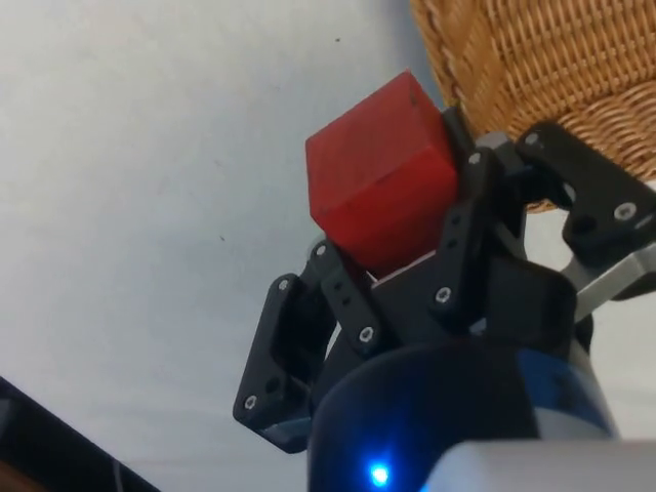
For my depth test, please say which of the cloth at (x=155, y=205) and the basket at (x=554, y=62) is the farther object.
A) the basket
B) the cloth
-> B)
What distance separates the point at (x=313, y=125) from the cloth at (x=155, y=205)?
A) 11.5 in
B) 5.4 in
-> B)
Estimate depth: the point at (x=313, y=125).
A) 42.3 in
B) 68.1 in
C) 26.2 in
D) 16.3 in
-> D)
